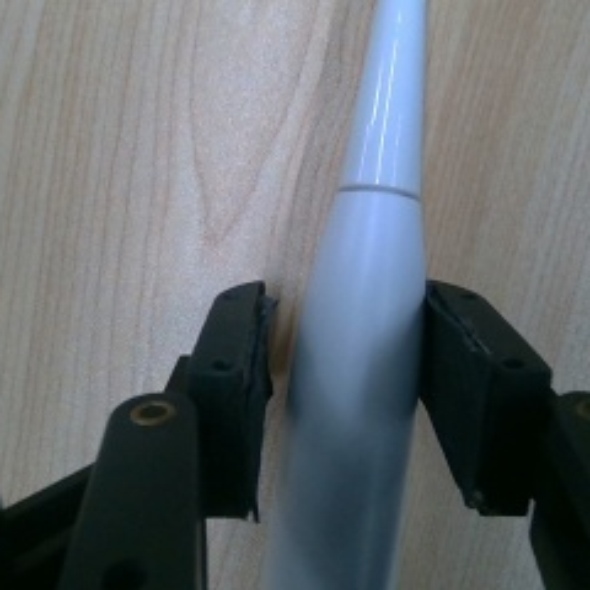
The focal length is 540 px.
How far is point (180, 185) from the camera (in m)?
0.116
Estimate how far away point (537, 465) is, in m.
0.072
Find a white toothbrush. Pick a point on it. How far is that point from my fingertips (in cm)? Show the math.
Where the fingertips would meet: at (336, 330), depth ~ 11.4 cm
White toothbrush: at (360, 369), depth ~ 8.9 cm
Ahead = object depth - fingertip depth = 8.9 - 11.4 = -2.5 cm
Right of the fingertips ~ 0.2 cm
Down from the fingertips ~ 0.5 cm
Distance = sqrt(ahead**2 + right**2 + down**2) = sqrt((-2.5)**2 + 0.2**2 + 0.5**2) = 2.6 cm
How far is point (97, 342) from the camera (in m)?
0.117
